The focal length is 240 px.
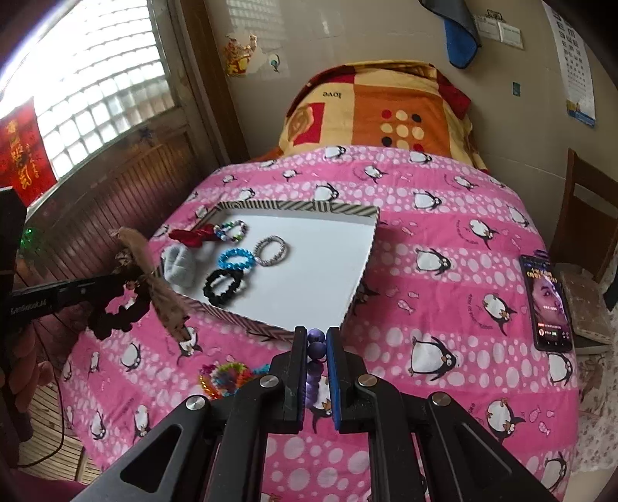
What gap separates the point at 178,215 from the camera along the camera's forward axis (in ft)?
1.74

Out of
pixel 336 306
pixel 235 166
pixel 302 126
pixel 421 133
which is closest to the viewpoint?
pixel 336 306

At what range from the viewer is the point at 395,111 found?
48.5 cm

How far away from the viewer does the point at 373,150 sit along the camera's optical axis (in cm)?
47.1

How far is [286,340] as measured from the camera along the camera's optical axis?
0.843 ft

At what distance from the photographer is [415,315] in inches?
10.05

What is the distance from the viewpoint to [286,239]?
1.266 feet

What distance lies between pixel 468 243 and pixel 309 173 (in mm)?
363

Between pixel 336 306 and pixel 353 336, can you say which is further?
pixel 336 306

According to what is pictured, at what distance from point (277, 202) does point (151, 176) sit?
49.8 centimetres

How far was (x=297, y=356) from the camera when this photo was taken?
0.09 meters

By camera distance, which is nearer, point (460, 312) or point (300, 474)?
point (300, 474)

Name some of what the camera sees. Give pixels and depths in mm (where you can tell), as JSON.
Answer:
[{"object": "black scrunchie", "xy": [224, 286], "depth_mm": 339}, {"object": "blue bead bracelet", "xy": [236, 259]}, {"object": "striped tray", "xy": [294, 207], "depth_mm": 405}, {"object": "phone", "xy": [547, 305]}, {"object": "pale grey scrunchie", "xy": [179, 267], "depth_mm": 331}, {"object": "silver bracelet", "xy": [271, 250]}]

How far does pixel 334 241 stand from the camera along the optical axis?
0.36m

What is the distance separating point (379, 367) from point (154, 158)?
796mm

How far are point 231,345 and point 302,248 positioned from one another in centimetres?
17.7

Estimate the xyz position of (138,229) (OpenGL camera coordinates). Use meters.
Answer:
(-0.532, 0.139, -0.582)

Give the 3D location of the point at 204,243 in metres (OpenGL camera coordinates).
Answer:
(-0.206, 0.059, -0.427)
